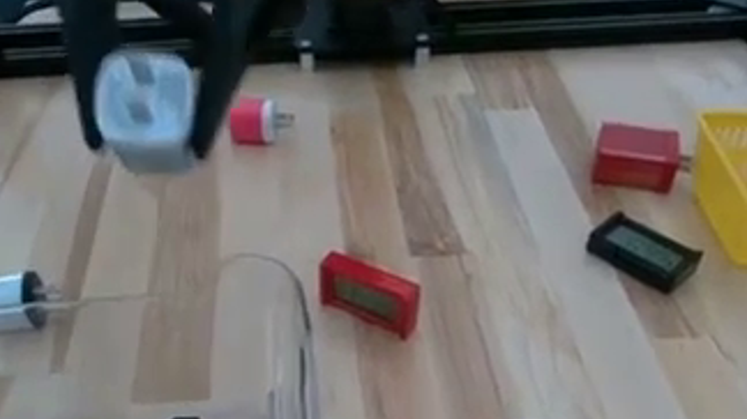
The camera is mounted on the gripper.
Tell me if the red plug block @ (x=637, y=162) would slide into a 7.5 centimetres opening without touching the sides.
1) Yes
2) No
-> 1)
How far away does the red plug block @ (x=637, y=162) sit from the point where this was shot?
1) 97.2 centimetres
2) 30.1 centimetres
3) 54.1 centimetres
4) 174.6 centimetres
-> 3)
